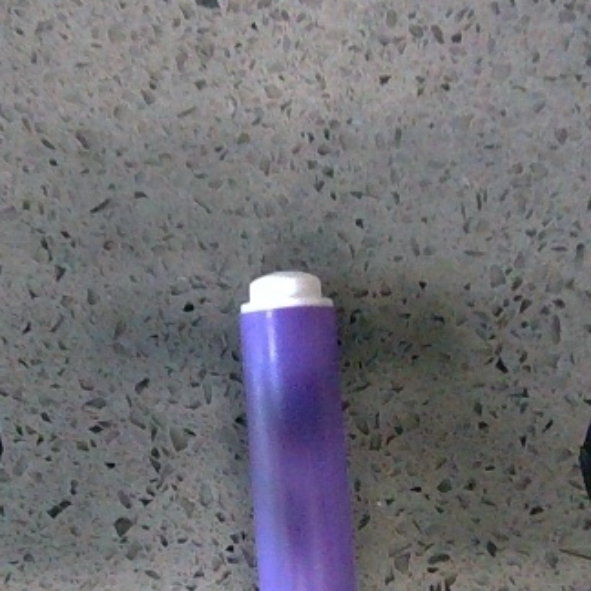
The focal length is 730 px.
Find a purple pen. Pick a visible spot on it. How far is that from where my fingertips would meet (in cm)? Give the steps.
Where the fingertips would meet: pixel (284, 428), depth ≈ 10.2 cm
Purple pen: pixel (303, 520), depth ≈ 11.5 cm
Forward = object depth − fingertip depth = 11.5 − 10.2 = 1.3 cm
Right of the fingertips ≈ 0.4 cm
Down from the fingertips ≈ 1.7 cm
Total distance = √(forward² + right² + down²) = √(1.3² + 0.4² + 1.7²) = 2.2 cm
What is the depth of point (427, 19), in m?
0.137
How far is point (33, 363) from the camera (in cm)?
12.7
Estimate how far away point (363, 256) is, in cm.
13.1
